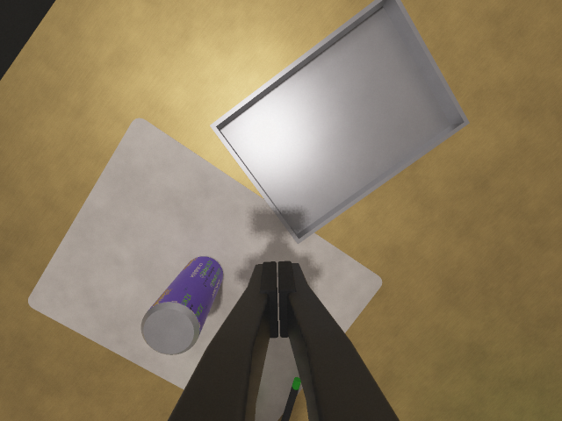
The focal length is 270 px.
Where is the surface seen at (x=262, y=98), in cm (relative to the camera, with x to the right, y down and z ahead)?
(-2.3, -14.1, 33.6)

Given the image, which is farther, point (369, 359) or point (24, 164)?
point (369, 359)

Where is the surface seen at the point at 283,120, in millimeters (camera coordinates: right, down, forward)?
(3, -115, 341)

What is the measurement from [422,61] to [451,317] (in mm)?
360

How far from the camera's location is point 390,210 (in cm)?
37.0

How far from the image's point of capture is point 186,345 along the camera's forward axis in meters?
0.244

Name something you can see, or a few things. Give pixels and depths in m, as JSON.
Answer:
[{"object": "marker", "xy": [291, 399], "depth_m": 0.399}, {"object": "tray", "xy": [342, 118], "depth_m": 0.344}, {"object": "can", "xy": [183, 308], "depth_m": 0.241}]

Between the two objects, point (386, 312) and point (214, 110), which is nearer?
point (214, 110)

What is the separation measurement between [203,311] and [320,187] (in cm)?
20.7

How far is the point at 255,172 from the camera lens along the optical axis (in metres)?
0.350

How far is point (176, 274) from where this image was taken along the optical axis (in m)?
0.372

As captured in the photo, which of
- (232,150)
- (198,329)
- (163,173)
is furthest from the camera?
(163,173)

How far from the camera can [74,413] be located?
402 millimetres

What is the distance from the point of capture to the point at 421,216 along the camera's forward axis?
14.71 inches

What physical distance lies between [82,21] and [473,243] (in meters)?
0.585

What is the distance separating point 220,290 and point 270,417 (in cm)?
22.4

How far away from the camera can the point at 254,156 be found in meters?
0.347

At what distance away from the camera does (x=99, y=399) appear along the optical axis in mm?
400
